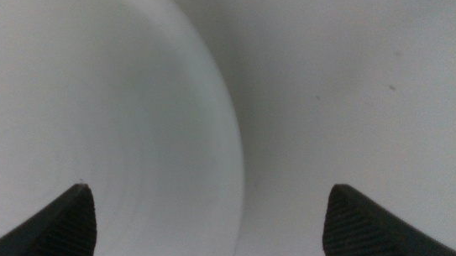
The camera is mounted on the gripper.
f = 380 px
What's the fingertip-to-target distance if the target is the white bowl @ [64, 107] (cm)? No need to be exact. 8
